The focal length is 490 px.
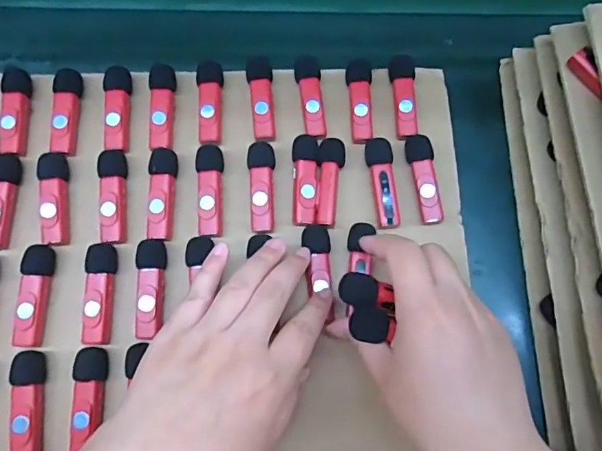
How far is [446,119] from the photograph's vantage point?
36.8cm

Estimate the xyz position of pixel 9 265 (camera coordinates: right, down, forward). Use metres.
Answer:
(-0.200, 0.027, 0.344)

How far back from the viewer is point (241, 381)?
0.253m

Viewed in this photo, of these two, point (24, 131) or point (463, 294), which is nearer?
point (463, 294)

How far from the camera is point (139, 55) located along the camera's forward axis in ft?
1.308

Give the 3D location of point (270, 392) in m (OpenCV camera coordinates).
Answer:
(-0.016, 0.085, 0.255)

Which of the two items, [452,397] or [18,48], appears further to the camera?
[18,48]

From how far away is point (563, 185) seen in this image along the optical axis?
0.323 meters

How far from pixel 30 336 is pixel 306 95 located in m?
0.247

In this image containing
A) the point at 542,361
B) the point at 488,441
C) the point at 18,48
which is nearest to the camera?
the point at 488,441

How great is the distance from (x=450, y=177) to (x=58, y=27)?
31.8 centimetres

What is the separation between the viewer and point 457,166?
363mm

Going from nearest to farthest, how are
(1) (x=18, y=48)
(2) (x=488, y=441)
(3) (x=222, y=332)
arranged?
(2) (x=488, y=441)
(3) (x=222, y=332)
(1) (x=18, y=48)

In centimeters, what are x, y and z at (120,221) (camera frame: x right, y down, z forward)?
(-12.3, -0.3, 33.9)

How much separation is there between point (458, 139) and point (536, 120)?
5.5 cm

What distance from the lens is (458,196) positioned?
1.176 feet

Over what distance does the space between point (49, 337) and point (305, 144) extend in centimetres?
21.7

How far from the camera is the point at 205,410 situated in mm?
244

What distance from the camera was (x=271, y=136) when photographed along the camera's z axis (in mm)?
360

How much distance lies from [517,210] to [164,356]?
0.866 feet

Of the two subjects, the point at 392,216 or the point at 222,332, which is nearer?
the point at 222,332

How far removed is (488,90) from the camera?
385 millimetres

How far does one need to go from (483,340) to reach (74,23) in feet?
1.197
